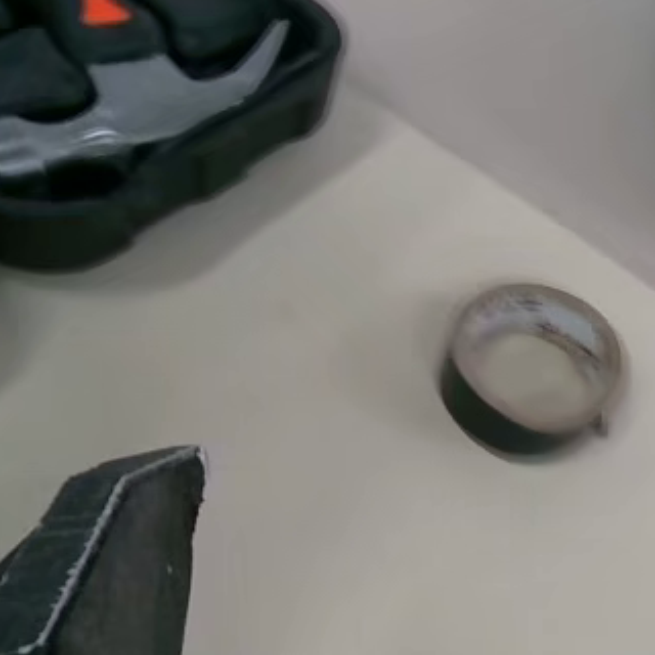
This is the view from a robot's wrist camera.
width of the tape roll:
0.049 m
